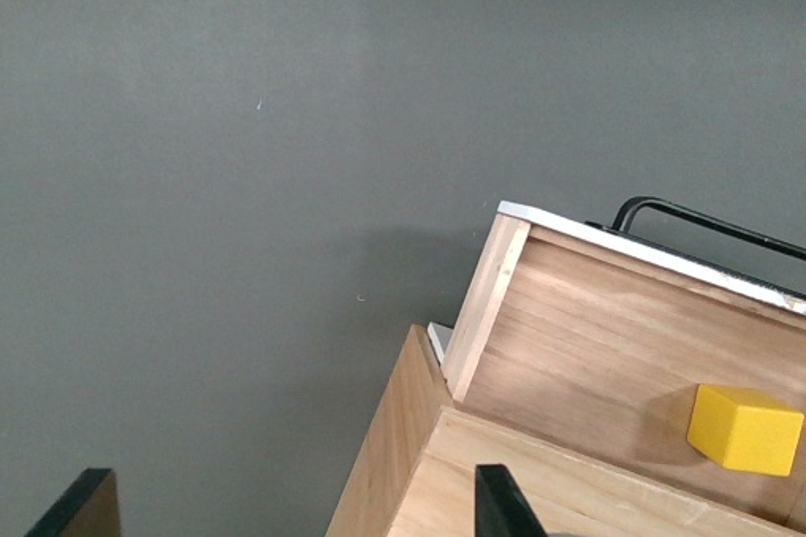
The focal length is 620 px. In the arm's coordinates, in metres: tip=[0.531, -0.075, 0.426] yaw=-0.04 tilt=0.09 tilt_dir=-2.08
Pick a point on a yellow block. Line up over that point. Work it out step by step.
Yellow block: at (741, 430)
Spot straight below the gripper: (345, 262)
Gap right in the image ≈ 0.284 m
Gap up in the image ≈ -0.099 m
Image right, in the arm's axes = (cos(yaw), sin(yaw)) = (cos(-0.04), sin(-0.04)) = (0.999, -0.040)
Image up, in the arm's axes = (-sin(yaw), cos(yaw)) = (0.040, 0.999)
Move = gap right × image right + gap up × image up = 0.284 × (0.999, -0.040) + (-0.099) × (0.040, 0.999) = (0.280, -0.110) m
Target = tip + move = (0.531, -0.075) + (0.280, -0.110) = (0.811, -0.185) m
Distance to move = √(0.280² + (-0.110)²) = 0.301 m
Lined up before the move (within 0.02 m)? 0.301 ≥ 0.02, so no
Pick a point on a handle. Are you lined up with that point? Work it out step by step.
Handle: at (623, 219)
Spot straight below the gripper: (345, 262)
Gap right in the image ≈ 0.202 m
Gap up in the image ≈ 0.050 m
Image right, in the arm's axes = (cos(yaw), sin(yaw)) = (cos(-0.04), sin(-0.04)) = (0.999, -0.040)
Image up, in the arm's axes = (-sin(yaw), cos(yaw)) = (0.040, 0.999)
Move = gap right × image right + gap up × image up = 0.202 × (0.999, -0.040) + 0.050 × (0.040, 0.999) = (0.204, 0.042) m
Target = tip + move = (0.531, -0.075) + (0.204, 0.042) = (0.735, -0.033) m
Distance to move = √(0.204² + 0.042²) = 0.208 m
Lined up (within 0.02 m)? 0.208 ≥ 0.02, so no
